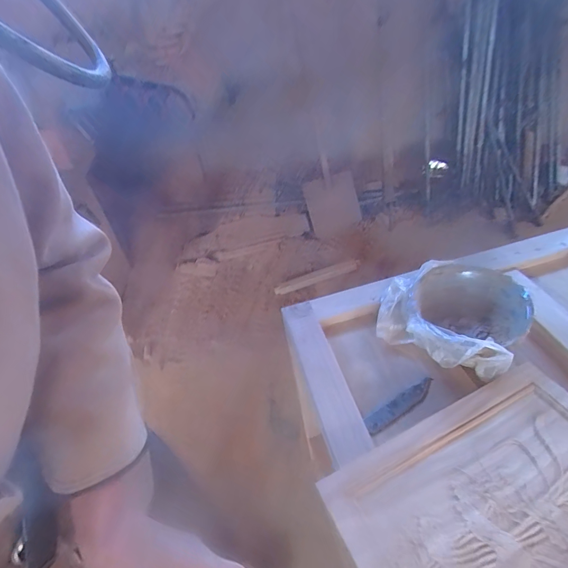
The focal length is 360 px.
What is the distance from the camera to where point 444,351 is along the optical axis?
0.547m

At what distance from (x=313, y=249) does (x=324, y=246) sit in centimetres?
6.0

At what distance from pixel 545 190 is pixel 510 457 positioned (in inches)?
79.31

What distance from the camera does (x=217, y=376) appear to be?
4.831 feet

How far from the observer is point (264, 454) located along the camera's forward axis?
3.887ft

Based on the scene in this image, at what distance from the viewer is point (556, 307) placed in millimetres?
621

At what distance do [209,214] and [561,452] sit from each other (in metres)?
1.861

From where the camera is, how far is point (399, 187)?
207.3cm

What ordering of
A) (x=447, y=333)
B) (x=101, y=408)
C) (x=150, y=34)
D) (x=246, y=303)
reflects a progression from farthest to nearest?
(x=246, y=303), (x=150, y=34), (x=447, y=333), (x=101, y=408)

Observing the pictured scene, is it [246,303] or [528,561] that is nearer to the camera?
[528,561]

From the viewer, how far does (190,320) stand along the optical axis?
1693mm

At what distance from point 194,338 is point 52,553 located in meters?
1.367

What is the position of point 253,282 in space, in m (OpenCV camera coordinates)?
(-0.155, -0.009, 1.812)

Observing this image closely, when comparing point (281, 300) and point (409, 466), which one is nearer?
point (409, 466)

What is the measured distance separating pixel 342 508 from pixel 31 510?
1.033 ft

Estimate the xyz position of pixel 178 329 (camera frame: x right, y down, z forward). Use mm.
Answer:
(-490, 210, 1654)

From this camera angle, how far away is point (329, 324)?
660 mm

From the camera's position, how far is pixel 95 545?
25.8cm

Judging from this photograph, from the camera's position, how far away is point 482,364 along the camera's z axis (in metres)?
0.547

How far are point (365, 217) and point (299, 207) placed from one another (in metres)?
0.358

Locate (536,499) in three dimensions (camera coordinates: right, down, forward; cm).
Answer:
(29.5, 25.2, 41.7)

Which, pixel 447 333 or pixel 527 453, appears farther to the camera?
pixel 447 333

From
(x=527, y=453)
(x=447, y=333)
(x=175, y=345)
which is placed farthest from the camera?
(x=175, y=345)
